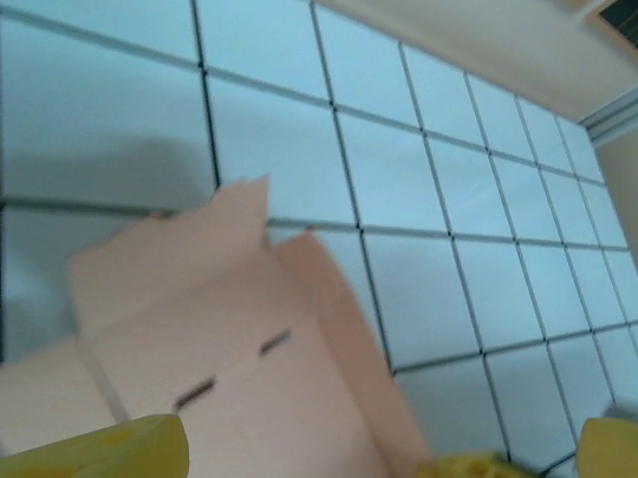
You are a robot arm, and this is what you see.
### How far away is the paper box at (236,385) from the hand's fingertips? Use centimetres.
16.0 cm

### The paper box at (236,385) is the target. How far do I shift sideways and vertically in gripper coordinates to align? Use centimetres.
7.2 cm to the left, 8.4 cm down

